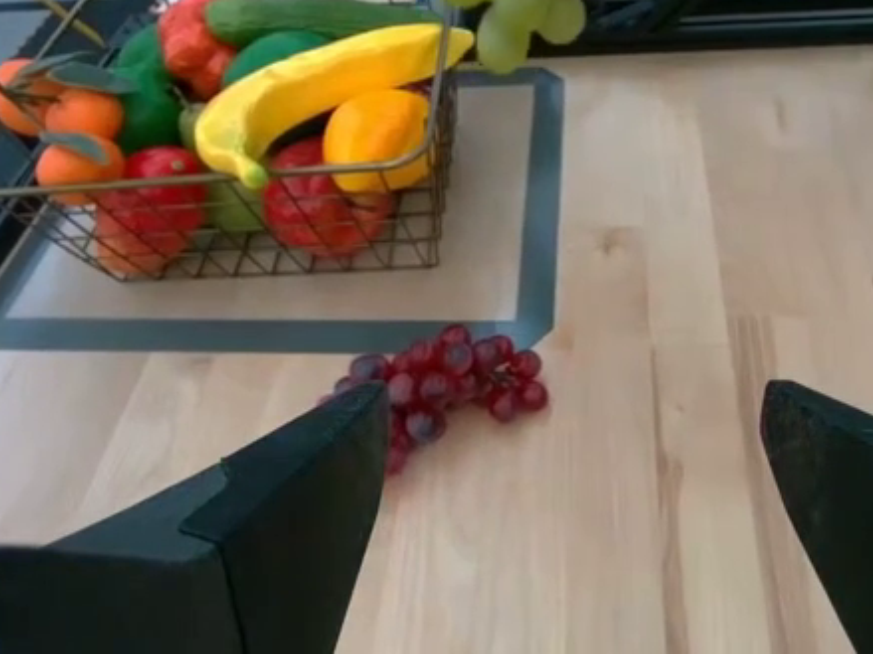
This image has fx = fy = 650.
**Question:** Approach-axis distance from fingertips to the basket at (337, 233), please.
(A) 3 in (B) 12 in (C) 6 in
**Answer:** B

**Question:** Would the gripper have to move left or right to meet the basket at (337, 233)?
(A) right (B) left
**Answer:** B

**Question:** Find which of the banana at (380, 58) and the cucumber at (243, 16) is closer to the robot's fingertips.
(A) the banana (B) the cucumber
**Answer:** A

**Question:** Check the distance from my fingertips to the leaf at (76, 74).
(A) 4 in (B) 8 in (C) 16 in
**Answer:** C

